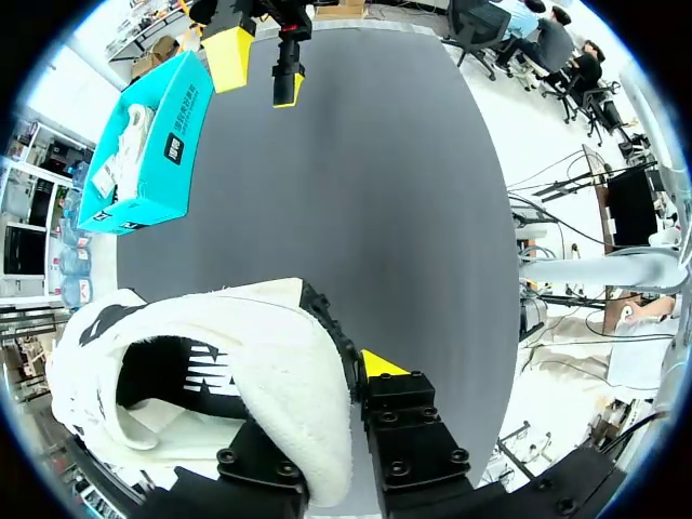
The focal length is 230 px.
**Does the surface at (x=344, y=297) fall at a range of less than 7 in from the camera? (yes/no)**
No

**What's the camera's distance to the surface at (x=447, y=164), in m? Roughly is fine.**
That's 0.39 m.

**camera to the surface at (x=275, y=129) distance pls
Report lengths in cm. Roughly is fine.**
I'd say 39 cm.

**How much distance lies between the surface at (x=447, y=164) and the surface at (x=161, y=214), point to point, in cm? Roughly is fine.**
Straight line: 58 cm.

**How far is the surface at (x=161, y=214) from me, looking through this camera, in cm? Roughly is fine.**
34 cm from the camera.

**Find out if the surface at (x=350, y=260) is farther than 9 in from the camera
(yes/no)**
Yes

